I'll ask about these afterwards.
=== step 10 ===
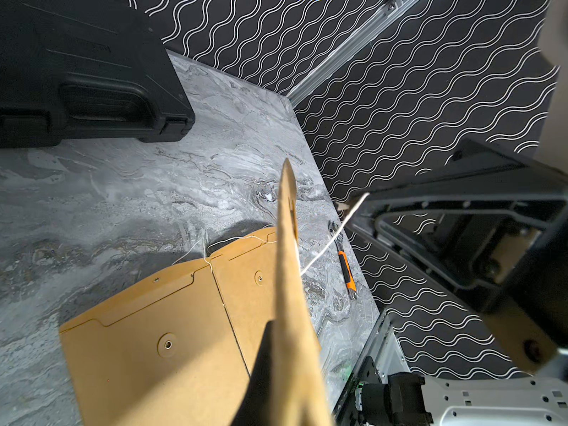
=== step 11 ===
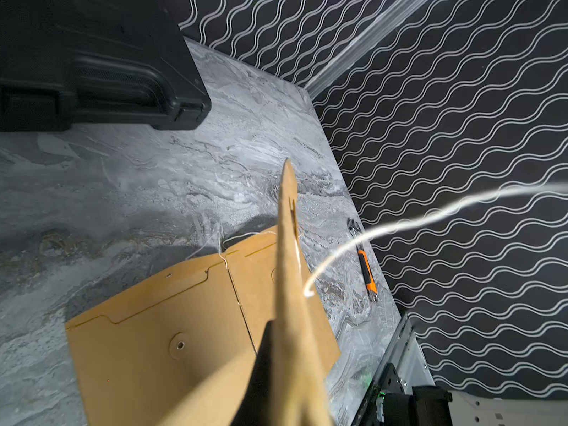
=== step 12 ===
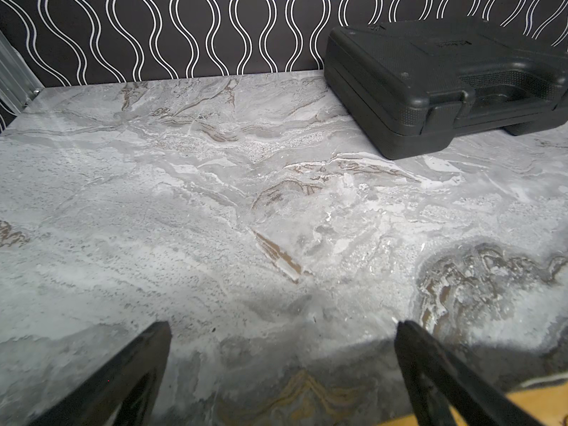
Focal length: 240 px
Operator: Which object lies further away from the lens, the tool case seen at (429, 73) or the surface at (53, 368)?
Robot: the tool case seen at (429, 73)
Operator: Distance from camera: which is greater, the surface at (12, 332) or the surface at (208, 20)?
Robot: the surface at (208, 20)
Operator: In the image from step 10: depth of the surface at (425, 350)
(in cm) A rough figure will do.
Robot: approximately 69 cm
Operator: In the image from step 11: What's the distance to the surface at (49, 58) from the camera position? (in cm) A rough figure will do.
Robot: approximately 21 cm
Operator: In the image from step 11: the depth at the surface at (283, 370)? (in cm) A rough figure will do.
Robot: approximately 7 cm
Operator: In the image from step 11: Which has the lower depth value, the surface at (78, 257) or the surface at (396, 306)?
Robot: the surface at (78, 257)
